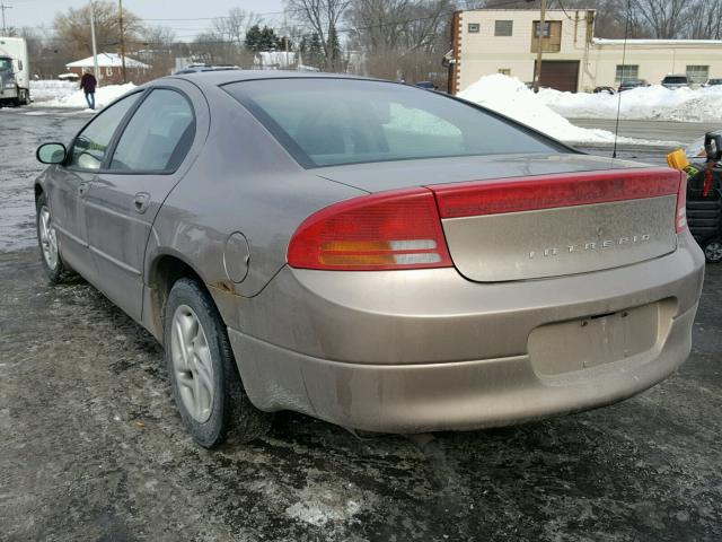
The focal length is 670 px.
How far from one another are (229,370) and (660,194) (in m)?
1.61

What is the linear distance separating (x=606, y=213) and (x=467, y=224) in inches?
19.8

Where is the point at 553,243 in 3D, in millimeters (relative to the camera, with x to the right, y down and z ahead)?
(574, -82, 2000)

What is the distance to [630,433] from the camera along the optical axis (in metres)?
2.83

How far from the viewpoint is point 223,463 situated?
2537mm

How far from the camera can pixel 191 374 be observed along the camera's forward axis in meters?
2.69

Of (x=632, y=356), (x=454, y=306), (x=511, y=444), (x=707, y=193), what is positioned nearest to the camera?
(x=454, y=306)

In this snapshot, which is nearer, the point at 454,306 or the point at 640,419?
the point at 454,306

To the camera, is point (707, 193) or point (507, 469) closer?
point (507, 469)

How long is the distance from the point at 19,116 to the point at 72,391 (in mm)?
27341

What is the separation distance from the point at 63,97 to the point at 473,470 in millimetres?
45833

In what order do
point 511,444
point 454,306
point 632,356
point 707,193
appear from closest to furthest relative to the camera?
point 454,306 → point 632,356 → point 511,444 → point 707,193

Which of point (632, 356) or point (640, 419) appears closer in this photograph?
point (632, 356)

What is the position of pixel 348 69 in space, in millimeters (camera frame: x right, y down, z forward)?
(-1180, -18308, 60969)

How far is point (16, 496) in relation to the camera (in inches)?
91.7

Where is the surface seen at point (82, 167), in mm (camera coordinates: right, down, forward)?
(-1595, -592, 3846)

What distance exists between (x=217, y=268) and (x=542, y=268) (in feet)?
3.52

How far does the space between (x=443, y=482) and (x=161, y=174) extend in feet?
5.60

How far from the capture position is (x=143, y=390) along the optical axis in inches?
125

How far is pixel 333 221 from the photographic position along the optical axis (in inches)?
75.5

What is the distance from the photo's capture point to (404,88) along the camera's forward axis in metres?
3.39

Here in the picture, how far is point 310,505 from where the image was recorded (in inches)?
89.5

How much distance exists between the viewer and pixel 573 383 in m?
2.06
